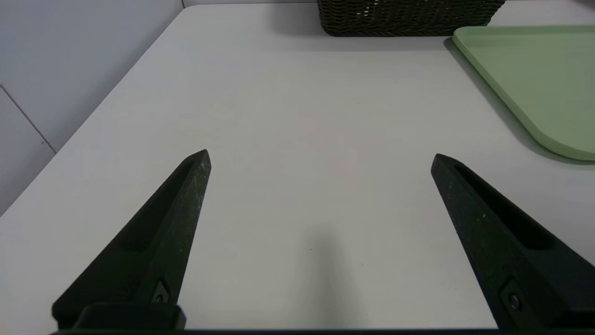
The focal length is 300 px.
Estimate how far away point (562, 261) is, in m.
0.071
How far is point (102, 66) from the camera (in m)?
0.343
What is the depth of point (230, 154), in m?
0.262
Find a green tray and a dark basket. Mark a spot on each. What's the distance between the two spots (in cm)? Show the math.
Green tray: at (534, 79), depth ≈ 33.5 cm
Dark basket: at (409, 18), depth ≈ 40.8 cm
Difference in the image plane ≈ 15.6 cm
Depth difference = 40.8 − 33.5 = 7.3 cm
Distance = √(difference in the image plane² + depth difference²) = √(15.6² + 7.3²) = 17.2 cm
